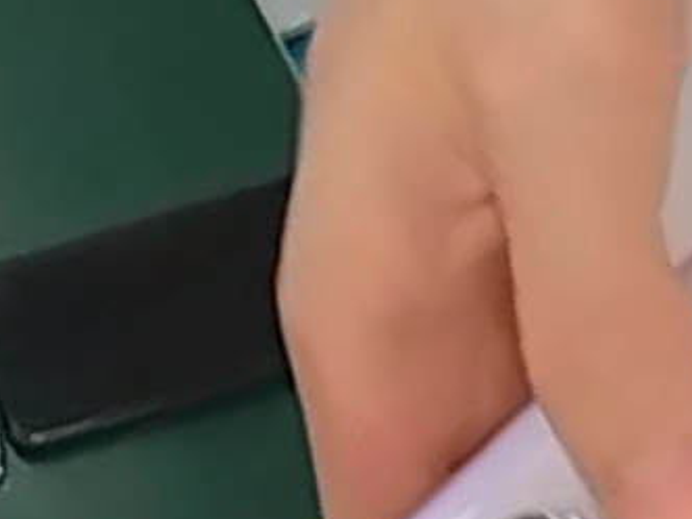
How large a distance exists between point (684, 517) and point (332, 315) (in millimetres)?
53

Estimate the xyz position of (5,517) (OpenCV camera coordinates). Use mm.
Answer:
(-125, 95, 592)

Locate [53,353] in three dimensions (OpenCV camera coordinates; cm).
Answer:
(-11.0, 3.5, 61.3)

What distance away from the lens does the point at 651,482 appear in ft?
0.621

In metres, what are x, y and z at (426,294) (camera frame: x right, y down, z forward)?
(0.010, 0.005, 0.214)

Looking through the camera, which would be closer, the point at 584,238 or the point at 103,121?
the point at 584,238

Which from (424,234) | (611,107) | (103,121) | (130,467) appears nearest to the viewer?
(611,107)

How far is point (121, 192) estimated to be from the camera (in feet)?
2.117

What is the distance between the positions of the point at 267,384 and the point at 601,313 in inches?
16.67

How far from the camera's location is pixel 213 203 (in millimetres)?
639

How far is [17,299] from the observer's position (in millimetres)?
620

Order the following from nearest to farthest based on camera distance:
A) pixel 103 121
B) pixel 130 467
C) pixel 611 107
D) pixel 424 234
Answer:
pixel 611 107 → pixel 424 234 → pixel 130 467 → pixel 103 121

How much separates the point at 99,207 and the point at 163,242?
0.032 meters

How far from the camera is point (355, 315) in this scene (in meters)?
0.214

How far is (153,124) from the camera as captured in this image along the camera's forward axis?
0.664m

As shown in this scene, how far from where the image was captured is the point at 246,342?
0.618 meters

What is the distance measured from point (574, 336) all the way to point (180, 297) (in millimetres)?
443

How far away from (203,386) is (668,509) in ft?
1.413

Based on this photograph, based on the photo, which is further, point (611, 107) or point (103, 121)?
point (103, 121)

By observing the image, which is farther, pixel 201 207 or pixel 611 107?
pixel 201 207

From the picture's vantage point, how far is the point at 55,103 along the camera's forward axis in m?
0.674

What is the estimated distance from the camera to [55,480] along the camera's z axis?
0.597 metres

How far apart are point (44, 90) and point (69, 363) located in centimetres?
12.8
